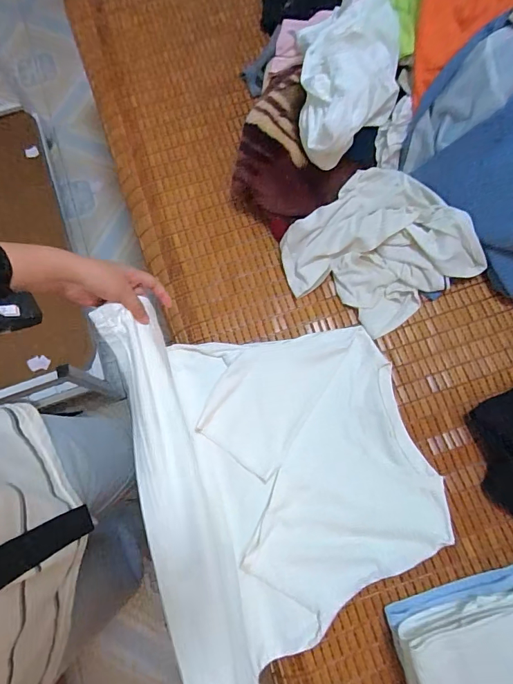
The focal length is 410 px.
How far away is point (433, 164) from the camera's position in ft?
2.398

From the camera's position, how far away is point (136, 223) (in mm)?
828

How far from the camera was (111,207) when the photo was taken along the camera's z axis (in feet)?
4.552

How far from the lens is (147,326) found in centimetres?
54.5

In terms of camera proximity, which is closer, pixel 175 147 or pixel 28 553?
pixel 28 553

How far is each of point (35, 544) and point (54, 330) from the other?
0.843m

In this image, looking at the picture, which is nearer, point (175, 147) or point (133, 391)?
point (133, 391)

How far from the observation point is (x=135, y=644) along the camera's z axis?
1056 millimetres

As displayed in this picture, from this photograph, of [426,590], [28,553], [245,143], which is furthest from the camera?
[245,143]

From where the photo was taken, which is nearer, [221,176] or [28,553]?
[28,553]

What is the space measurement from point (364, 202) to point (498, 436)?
1.521ft

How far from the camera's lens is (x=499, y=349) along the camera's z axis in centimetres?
73.0

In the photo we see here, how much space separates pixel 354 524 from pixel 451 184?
620 millimetres

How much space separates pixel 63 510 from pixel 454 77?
2.730 ft

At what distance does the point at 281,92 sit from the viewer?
2.425ft

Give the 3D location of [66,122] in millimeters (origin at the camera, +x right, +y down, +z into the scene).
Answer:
(-681, -788, 1456)

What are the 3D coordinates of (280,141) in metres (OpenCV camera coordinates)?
(0.043, -0.360, 0.728)

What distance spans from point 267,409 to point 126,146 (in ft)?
2.065

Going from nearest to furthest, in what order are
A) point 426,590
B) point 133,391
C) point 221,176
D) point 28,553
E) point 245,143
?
point 28,553, point 133,391, point 426,590, point 245,143, point 221,176

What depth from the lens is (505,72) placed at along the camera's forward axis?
2.060 ft

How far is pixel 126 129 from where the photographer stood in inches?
34.75

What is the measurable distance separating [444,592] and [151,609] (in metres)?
0.810

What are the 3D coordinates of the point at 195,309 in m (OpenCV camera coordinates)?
(-0.114, -0.061, 0.758)
